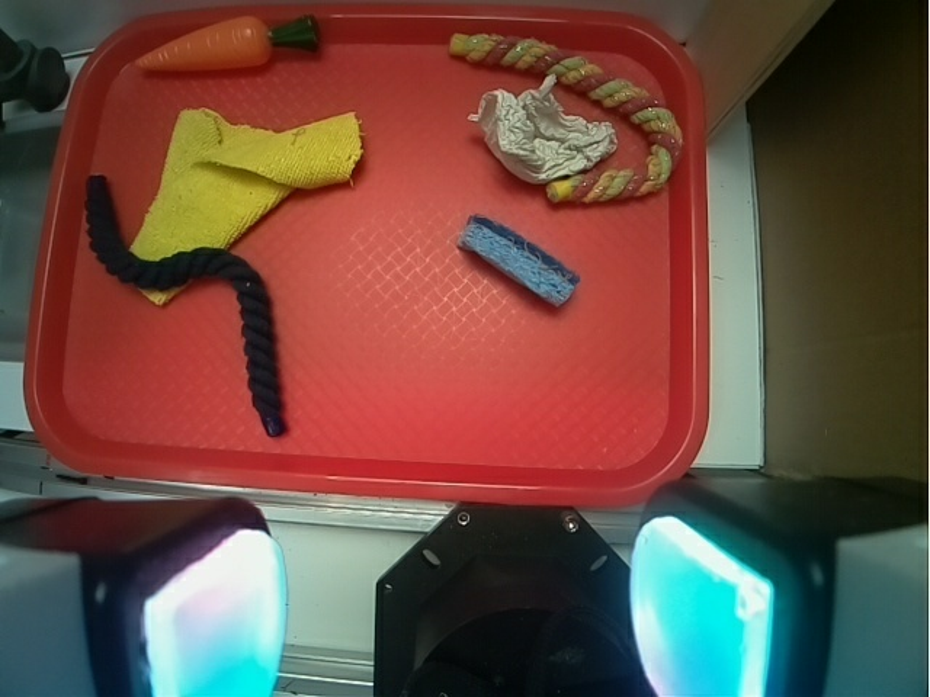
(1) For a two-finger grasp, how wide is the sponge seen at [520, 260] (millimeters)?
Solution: Just about 23mm.
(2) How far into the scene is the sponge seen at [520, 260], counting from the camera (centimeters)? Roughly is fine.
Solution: Roughly 27cm from the viewpoint.
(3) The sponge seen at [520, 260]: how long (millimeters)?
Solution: I make the sponge seen at [520, 260] about 72mm.
